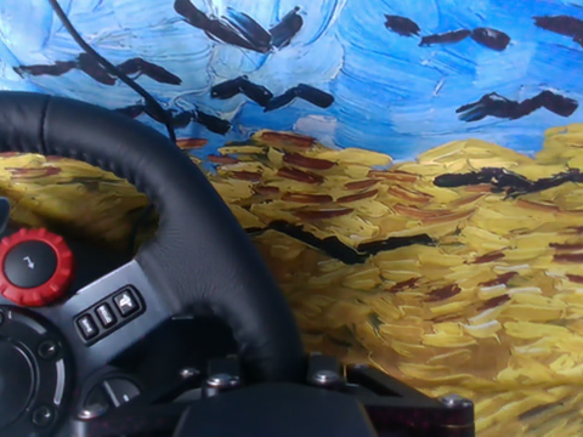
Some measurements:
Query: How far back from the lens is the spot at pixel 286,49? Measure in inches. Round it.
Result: 12
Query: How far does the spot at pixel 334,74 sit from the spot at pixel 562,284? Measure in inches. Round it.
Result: 8
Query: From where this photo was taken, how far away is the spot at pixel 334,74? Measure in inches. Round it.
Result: 12
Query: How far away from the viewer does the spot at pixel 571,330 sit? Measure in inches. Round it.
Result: 15
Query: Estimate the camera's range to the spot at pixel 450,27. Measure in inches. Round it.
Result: 12
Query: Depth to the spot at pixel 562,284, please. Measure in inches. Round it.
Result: 15
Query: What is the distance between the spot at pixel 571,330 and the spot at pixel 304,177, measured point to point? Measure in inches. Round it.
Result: 9
